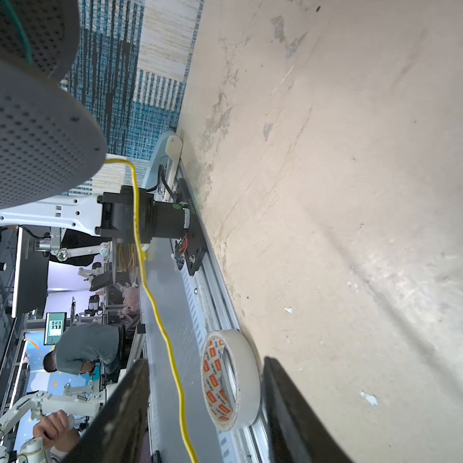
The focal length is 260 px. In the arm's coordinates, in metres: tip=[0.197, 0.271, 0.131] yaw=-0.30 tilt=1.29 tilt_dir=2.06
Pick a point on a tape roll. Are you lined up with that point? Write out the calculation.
Tape roll: at (242, 413)
Where the gripper would land if it went straight down: (407, 353)
Error right in the image ≈ -0.154 m
Error up in the image ≈ -0.068 m
Image right, in the arm's axes = (cos(yaw), sin(yaw)) = (cos(-0.30), sin(-0.30)) = (0.955, -0.296)
Image up, in the arm's axes = (-sin(yaw), cos(yaw)) = (0.296, 0.955)
Move = error right × image right + error up × image up = -0.154 × (0.955, -0.296) + (-0.068) × (0.296, 0.955) = (-0.167, -0.019) m
Target = tip + move = (0.197, 0.271) + (-0.167, -0.019) = (0.030, 0.252) m
Distance to move = √((-0.167)² + (-0.019)²) = 0.168 m
Lined up (within 0.02 m)? 0.168 ≥ 0.02, so no
